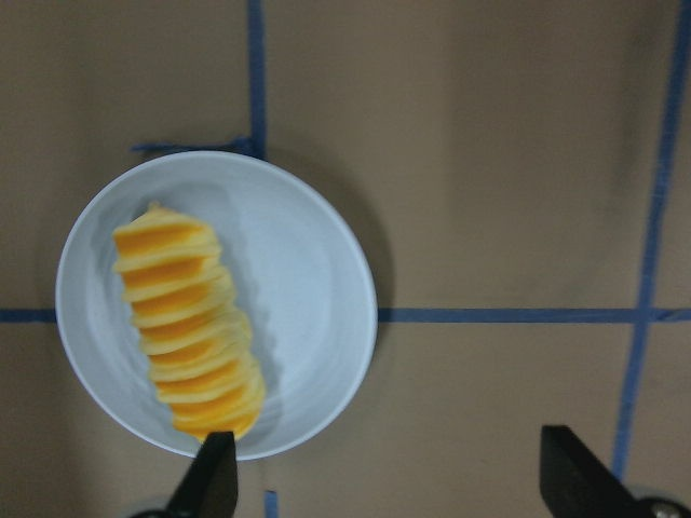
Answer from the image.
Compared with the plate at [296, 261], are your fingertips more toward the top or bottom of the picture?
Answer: bottom
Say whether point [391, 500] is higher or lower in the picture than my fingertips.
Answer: lower
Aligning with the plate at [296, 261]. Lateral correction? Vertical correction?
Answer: 4.6 cm to the left, then 3.8 cm up
